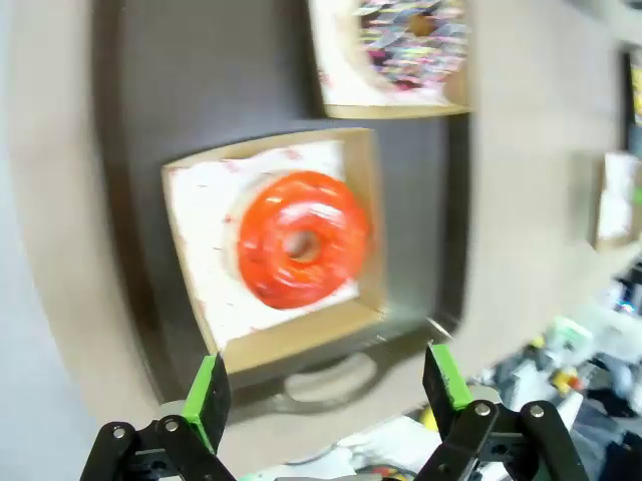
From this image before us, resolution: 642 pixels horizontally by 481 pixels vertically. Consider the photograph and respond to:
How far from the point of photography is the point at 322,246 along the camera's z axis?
0.238 metres

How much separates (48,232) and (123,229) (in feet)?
0.202

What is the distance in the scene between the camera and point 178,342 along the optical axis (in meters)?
0.252

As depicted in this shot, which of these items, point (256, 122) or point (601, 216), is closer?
point (256, 122)

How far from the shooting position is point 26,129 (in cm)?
17.5

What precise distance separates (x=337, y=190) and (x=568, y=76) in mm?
394

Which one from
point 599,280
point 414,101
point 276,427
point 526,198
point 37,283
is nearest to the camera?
point 37,283

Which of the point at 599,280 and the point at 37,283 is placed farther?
the point at 599,280

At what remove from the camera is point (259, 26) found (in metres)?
0.215

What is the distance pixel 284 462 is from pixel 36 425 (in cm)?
24.7

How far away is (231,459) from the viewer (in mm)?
301

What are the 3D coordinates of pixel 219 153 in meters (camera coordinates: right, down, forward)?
(-0.059, -0.053, 0.202)

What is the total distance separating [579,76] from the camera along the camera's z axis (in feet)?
1.235

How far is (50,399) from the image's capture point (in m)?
0.218

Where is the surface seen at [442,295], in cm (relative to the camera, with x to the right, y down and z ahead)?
(12.3, 5.0, 34.7)

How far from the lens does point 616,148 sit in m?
0.470

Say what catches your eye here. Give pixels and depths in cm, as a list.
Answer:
- red donut [302, 242]: 24.2 cm

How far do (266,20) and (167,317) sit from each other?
222 millimetres
